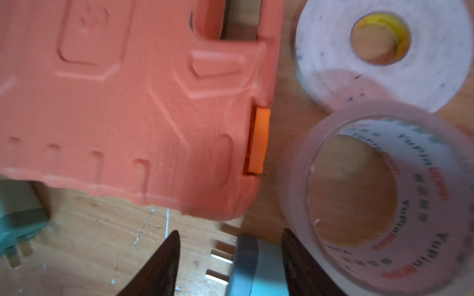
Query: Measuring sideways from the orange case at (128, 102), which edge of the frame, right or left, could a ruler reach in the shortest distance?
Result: left
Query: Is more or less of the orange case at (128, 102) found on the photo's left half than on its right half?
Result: more
